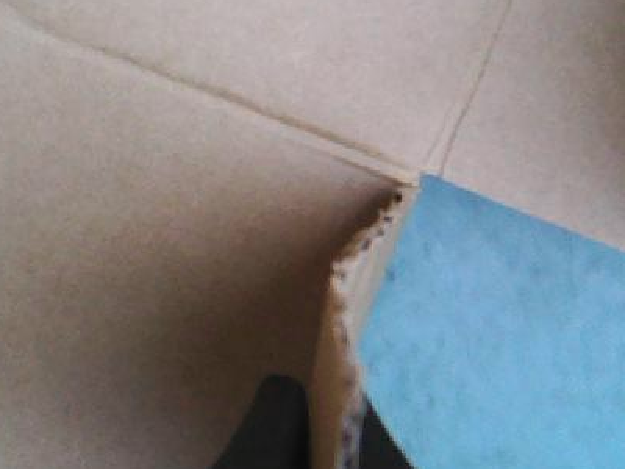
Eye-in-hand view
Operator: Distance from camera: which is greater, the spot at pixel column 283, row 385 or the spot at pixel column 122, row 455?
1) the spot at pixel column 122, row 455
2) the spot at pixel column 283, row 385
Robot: 1
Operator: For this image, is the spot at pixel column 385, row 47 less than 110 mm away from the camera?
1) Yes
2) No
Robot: 2
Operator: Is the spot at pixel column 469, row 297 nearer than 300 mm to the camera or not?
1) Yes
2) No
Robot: 1
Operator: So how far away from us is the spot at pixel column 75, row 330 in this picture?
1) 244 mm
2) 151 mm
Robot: 2
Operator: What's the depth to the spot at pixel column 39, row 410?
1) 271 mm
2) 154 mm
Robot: 2
